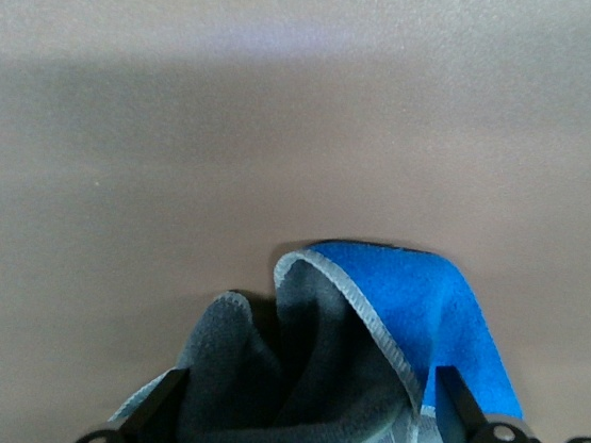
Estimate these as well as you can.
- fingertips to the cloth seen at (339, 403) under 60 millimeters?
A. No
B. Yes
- B. Yes
